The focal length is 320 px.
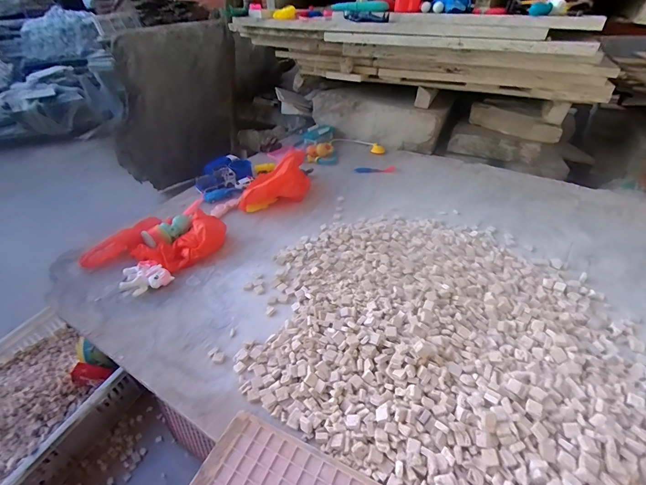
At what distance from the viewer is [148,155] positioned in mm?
1338

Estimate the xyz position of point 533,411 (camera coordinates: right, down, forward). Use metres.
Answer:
(0.239, 0.191, 0.367)

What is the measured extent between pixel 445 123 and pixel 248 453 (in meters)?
1.16

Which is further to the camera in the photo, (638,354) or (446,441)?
(638,354)

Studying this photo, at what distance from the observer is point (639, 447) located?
0.34 metres

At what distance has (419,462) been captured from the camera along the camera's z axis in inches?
13.82

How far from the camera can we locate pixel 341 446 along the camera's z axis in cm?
38.0

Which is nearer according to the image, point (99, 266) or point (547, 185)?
point (99, 266)

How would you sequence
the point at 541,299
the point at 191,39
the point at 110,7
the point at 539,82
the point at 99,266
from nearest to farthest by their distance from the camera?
1. the point at 541,299
2. the point at 99,266
3. the point at 539,82
4. the point at 191,39
5. the point at 110,7

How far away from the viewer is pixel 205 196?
85.9 centimetres

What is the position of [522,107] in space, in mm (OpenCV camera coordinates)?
(673, -456, 1093)

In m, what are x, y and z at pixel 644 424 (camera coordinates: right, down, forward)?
(0.366, 0.206, 0.368)

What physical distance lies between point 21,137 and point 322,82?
58.80 inches

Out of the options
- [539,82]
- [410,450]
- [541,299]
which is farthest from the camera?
[539,82]

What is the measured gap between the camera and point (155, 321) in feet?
1.84

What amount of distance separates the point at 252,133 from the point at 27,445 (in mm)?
1177

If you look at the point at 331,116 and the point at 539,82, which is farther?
the point at 331,116

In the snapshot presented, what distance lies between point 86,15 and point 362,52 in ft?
4.80

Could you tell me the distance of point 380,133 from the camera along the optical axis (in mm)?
1115

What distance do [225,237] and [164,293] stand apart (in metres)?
0.18

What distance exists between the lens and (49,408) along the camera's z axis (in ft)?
2.50

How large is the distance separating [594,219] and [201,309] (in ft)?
2.87

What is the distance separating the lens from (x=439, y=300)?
53.4 centimetres
